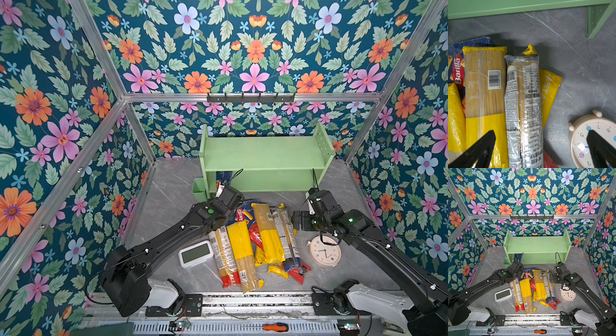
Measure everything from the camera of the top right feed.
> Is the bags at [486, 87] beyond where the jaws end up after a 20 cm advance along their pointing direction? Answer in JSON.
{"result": false}
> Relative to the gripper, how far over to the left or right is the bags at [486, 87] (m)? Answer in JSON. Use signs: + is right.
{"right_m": -0.107}
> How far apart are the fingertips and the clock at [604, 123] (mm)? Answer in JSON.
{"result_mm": 187}
